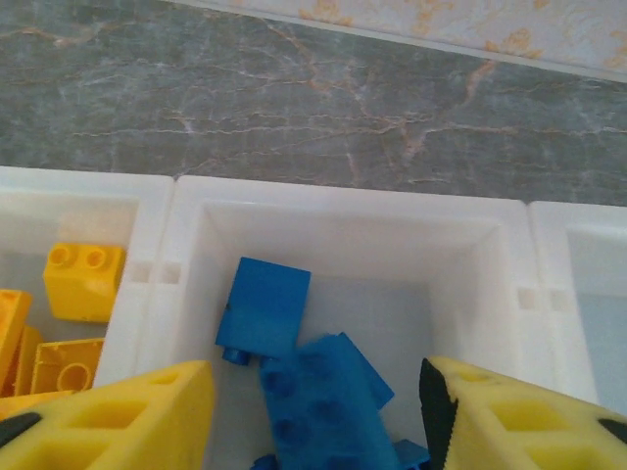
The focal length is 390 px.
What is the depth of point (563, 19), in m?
0.26
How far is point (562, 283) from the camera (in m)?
0.12
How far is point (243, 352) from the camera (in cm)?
15.5
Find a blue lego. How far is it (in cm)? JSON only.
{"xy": [260, 323], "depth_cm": 15.6}
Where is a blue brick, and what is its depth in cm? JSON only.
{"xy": [382, 392], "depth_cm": 14.8}
